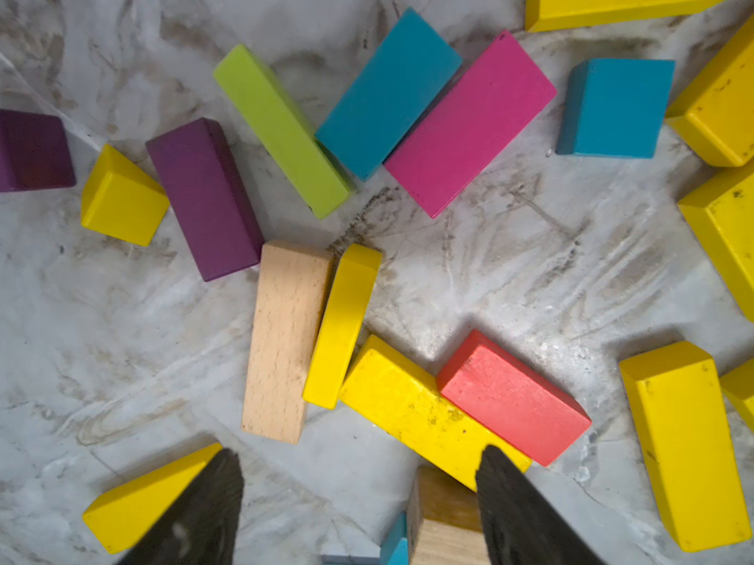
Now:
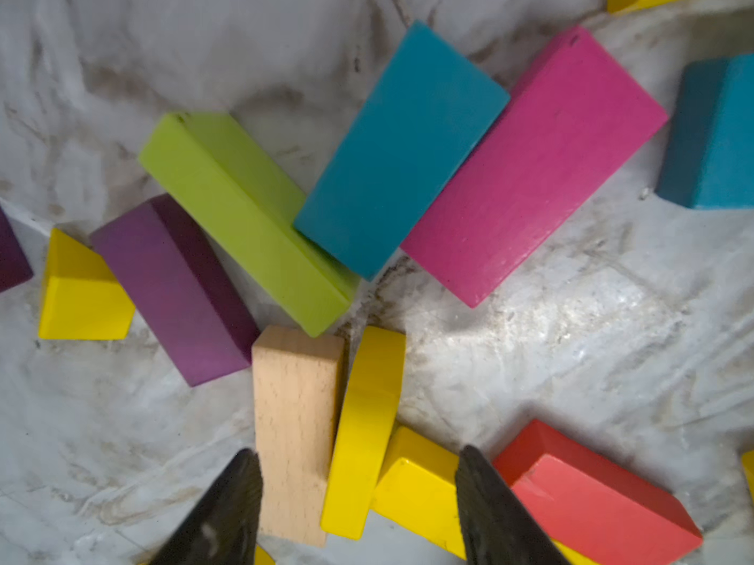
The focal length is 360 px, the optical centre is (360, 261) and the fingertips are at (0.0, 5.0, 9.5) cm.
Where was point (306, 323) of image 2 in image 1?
[316, 206]
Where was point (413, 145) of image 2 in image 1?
[401, 86]
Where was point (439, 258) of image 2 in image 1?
[412, 177]
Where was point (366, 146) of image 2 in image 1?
[371, 84]
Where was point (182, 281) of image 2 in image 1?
[216, 185]
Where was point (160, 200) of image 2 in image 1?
[207, 120]
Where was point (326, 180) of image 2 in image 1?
[341, 105]
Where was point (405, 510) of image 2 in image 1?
[370, 402]
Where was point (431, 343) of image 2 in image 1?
[399, 260]
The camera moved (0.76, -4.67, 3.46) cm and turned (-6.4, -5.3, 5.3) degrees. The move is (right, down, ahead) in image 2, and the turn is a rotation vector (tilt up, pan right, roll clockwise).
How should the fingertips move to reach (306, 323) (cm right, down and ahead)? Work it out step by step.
In image 1: (316, 206)
Lens distortion: small
With the camera's turn undone = (316, 206) rotated by (6.4, 5.3, -5.3) degrees = (342, 167)
Shift in y = 167 - 323 = -156 px
Pixels from centre = 167 - 261 = -94 px
Depth = (focal length · move down - pixels from centre · move ahead) / shift = (360 · (-4.67) - (-94) · 3.46) / (-156) = (-1681.2 - (-325.24)) / (-156) = -1355.96 / (-156) = 8.7 cm
Right of the camera = (x - centre x) · depth / focal length = (306 - 360) · 8.7 / 360 = -1.3 cm
Down from the camera = (y - centre y) · depth / focal length = (323 - 261) · 8.7 / 360 = 1.5 cm
From the fingertips = (right, down, depth) - fingertips = (-1.3, 1.5, 8.7) - (0.0, 5.0, 9.5) = (-1.3, -3.5, -0.8) cm
If I closed now, would that point be between the fingertips? no
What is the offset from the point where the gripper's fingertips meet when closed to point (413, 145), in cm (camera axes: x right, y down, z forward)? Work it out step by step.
In image 1: (401, 86)
Lens distortion: small, but non-square pixels can throw off triangulation
Estimated depth ≈ 7.9 cm
Right of the camera ≈ 1.2 cm
Down from the camera ≈ -2.4 cm
From the fingertips = (right, down, depth) - fingertips = (1.2, -2.4, 7.9) - (0.0, 5.0, 9.5) = (1.2, -7.4, -1.6) cm
If I closed now, would that point be between the fingertips? no
